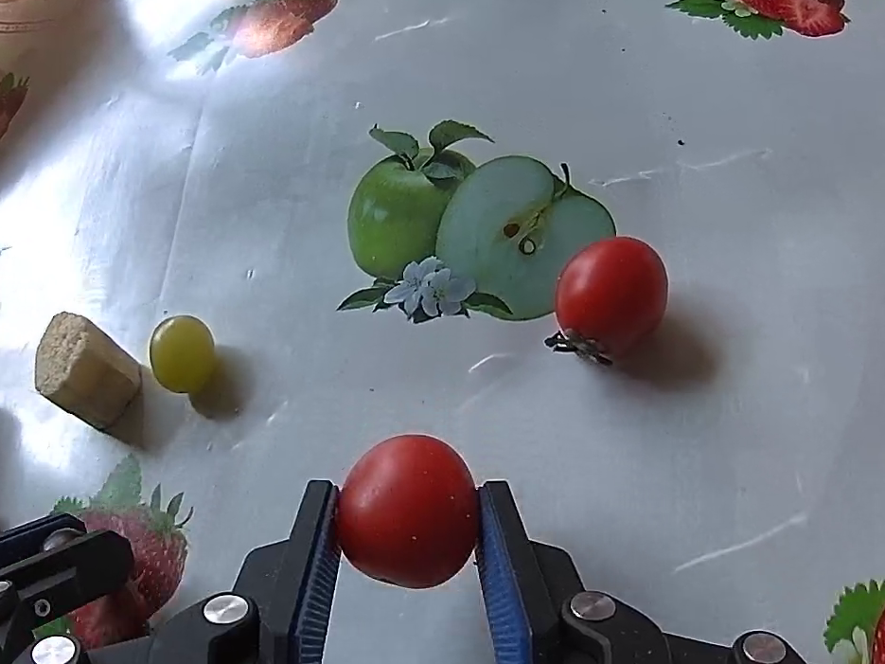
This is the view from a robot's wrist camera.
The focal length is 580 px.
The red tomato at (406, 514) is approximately 2.8 cm in width.
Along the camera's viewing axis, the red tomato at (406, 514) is 10.7 cm out.
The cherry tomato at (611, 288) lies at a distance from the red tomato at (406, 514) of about 7.7 cm.
